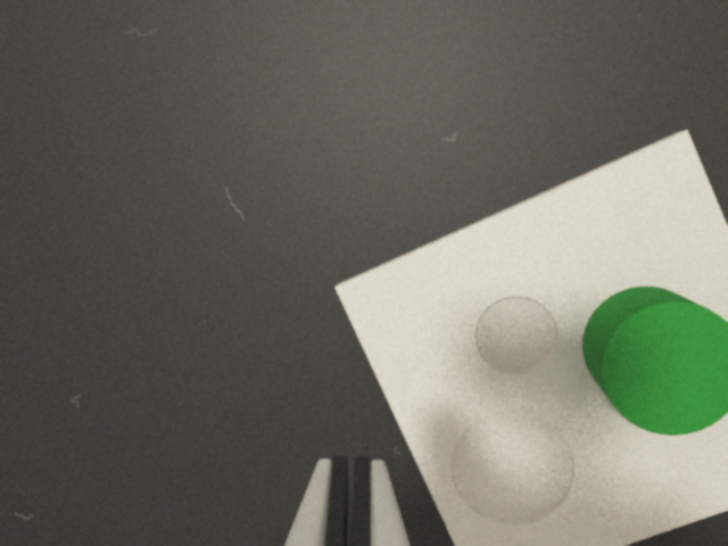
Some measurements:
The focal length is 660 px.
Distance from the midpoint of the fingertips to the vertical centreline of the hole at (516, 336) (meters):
0.039
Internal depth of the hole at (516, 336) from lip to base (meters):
0.006
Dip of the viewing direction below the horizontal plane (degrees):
79
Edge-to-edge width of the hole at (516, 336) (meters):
0.028
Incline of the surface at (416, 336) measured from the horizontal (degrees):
0
